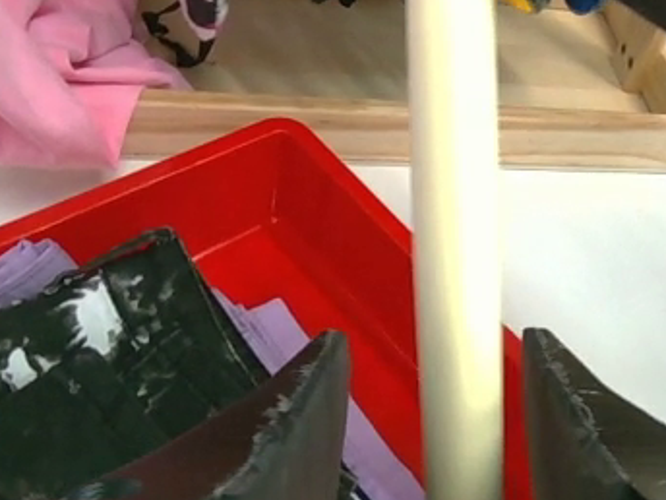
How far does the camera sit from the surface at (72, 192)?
51.1 cm
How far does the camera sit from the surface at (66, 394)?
34.2 cm
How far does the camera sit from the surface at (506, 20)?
70.1 cm
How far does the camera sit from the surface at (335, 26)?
66.3 cm
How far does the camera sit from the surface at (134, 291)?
36.7 cm
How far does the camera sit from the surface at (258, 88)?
59.9 cm
